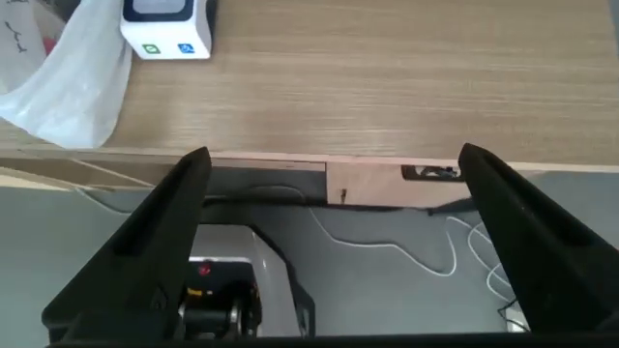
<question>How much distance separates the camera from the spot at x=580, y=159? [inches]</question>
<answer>14.8 inches</answer>
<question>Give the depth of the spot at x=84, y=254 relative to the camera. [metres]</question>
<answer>1.050 metres</answer>
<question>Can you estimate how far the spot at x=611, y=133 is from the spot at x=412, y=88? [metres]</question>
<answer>0.244 metres</answer>
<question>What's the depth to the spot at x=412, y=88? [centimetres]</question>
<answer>39.4 centimetres</answer>
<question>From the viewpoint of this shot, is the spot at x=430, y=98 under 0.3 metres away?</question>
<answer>no</answer>
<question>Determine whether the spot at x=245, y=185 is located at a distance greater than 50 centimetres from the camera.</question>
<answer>yes</answer>
